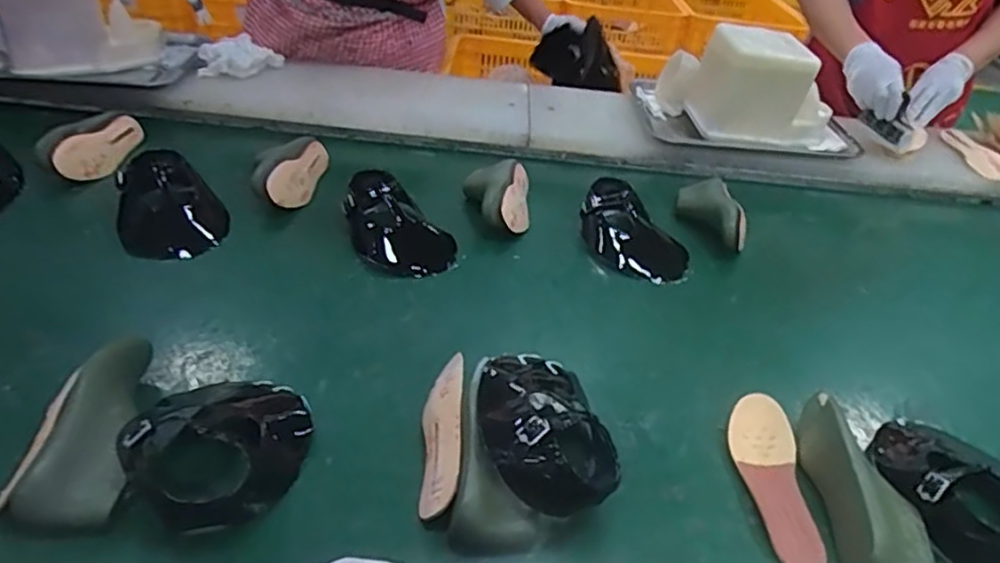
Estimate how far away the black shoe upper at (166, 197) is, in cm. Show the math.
Edge pixels: (116, 219), (230, 219)
Real span ≈ 15.7 cm
Span in the image = 230 - 116 = 114 px
Focal length ≈ 670 px
Distance from the camera = focal length * real span / span in the image = 670 * 15.7 / 114 = 92.3 cm
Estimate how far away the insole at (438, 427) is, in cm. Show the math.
Edge pixels: (449, 360), (442, 514)
Real span ≈ 14.2 cm
Span in the image = sqrt((449 - 442)^2 + (514 - 360)^2) = 154 px
Distance from the camera = focal length * real span / span in the image = 670 * 14.2 / 154 = 61.8 cm
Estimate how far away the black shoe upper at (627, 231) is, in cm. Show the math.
Edge pixels: (593, 181), (680, 281)
Real span ≈ 18.7 cm
Span in the image = sqrt((680 - 593)^2 + (281 - 181)^2) = 133 px
Distance from the camera = focal length * real span / span in the image = 670 * 18.7 / 133 = 94.2 cm
